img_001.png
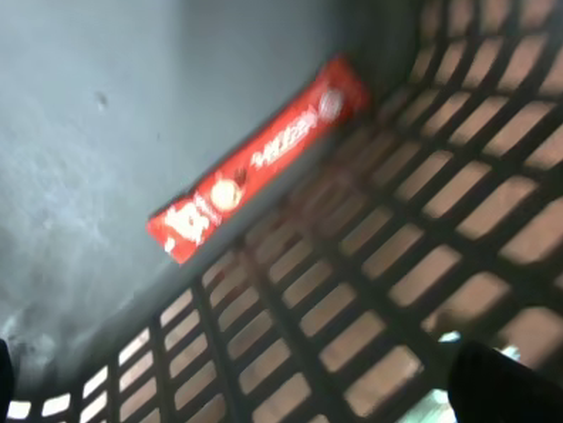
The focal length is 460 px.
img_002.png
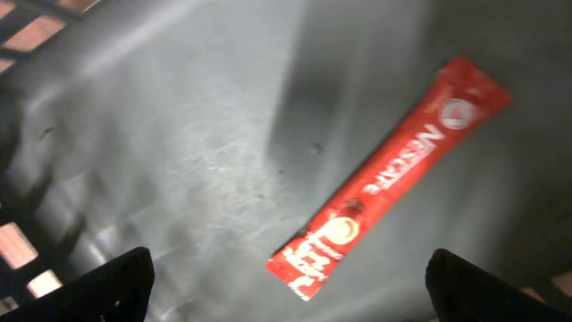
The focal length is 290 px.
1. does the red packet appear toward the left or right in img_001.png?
left
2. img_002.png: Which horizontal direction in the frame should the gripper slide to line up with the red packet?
right
